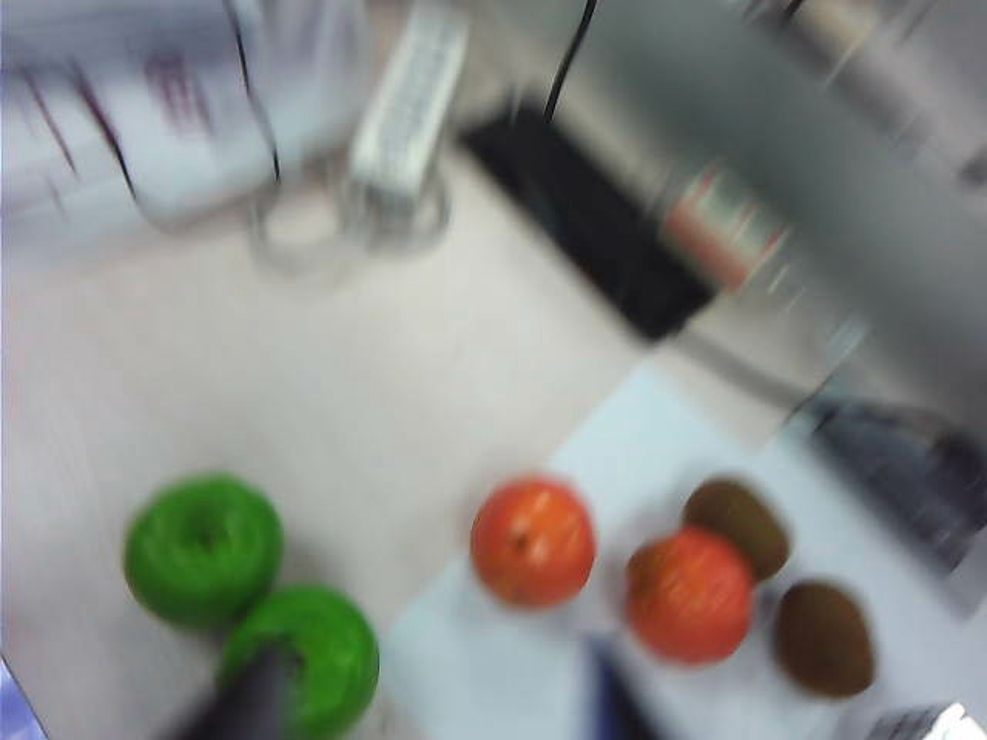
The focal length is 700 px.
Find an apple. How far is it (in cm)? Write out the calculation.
Position in the image: (307, 657)
Edge pixels: (256, 605), (363, 711)
Span in pixels = sqrt((363 - 256)^2 + (711 - 605)^2) = 151 px
Actual span: about 7.3 cm
Depth = focal length * actual span / span in pixels = 700 * 7.3 / 151 = 33.8 cm
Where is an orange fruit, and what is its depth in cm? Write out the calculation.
Position in the image: (532, 538)
Edge pixels: (533, 477), (533, 608)
Span in pixels = 608 - 477 = 131 px
Actual span: about 7.2 cm
Depth = focal length * actual span / span in pixels = 700 * 7.2 / 131 = 38.5 cm
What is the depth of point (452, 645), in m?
0.41
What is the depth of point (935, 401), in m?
0.56
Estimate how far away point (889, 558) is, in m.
0.50
